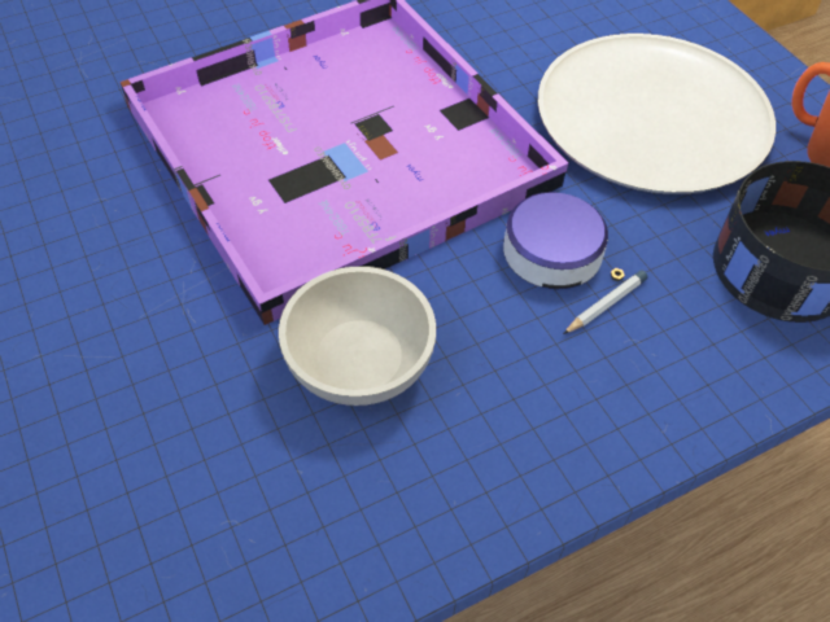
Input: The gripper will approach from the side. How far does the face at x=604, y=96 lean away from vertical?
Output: about 90°
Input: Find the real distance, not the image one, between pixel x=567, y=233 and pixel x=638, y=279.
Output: about 3 inches
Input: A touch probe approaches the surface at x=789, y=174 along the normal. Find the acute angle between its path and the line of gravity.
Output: about 90°
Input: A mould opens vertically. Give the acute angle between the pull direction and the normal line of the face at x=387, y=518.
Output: about 0°
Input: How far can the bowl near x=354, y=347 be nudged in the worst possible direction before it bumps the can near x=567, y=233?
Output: about 4 inches
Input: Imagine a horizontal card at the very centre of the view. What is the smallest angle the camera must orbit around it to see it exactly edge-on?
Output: about 54°
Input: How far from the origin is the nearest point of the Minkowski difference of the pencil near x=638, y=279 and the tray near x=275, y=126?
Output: about 5 inches
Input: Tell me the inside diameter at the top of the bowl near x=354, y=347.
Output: about 4 inches
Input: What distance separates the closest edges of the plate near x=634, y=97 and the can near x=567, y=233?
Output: about 2 inches
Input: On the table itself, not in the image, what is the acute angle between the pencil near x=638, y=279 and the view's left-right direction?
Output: about 40°
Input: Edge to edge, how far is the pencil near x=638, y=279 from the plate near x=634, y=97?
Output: about 3 inches
